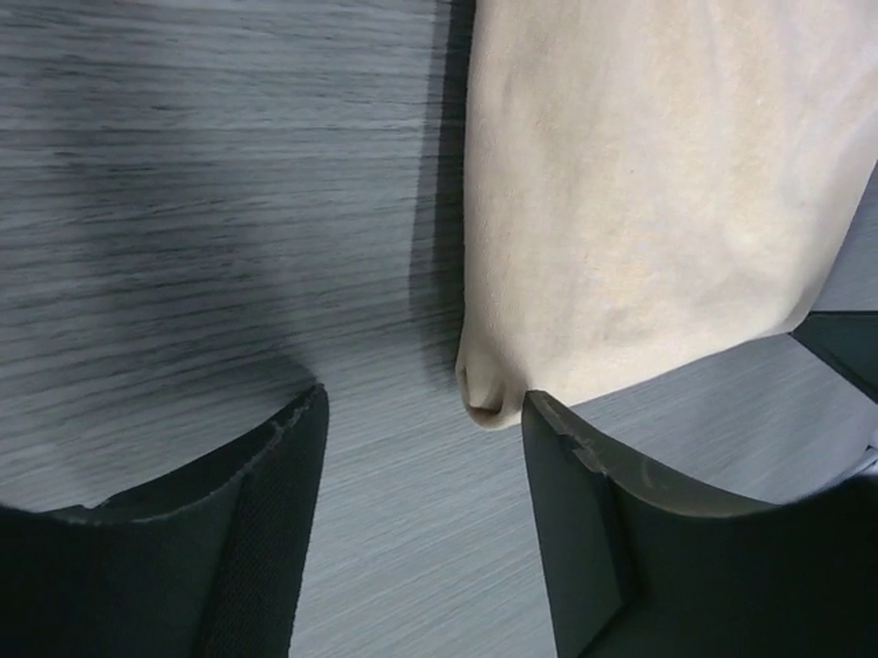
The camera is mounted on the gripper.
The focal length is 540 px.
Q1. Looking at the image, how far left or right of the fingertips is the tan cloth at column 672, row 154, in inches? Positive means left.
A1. -3.2

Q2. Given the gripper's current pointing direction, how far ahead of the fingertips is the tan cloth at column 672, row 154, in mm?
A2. 74

